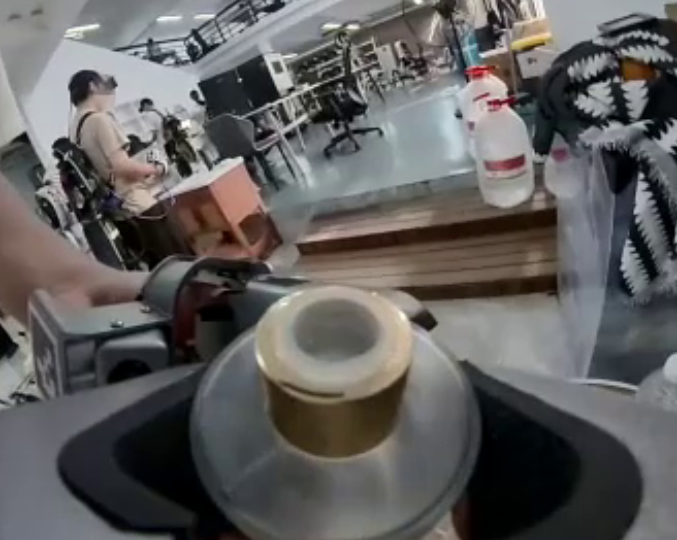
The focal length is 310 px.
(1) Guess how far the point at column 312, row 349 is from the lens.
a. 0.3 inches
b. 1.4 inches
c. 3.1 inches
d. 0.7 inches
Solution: c
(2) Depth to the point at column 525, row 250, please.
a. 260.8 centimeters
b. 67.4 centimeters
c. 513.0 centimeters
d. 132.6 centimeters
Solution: d
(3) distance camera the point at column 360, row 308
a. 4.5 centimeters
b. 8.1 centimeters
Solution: b
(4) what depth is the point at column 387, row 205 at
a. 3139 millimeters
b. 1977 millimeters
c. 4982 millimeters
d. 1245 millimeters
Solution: b
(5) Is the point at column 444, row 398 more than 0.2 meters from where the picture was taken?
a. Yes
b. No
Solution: b
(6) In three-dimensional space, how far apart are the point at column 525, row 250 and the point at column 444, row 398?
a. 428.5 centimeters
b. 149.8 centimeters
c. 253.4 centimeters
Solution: b
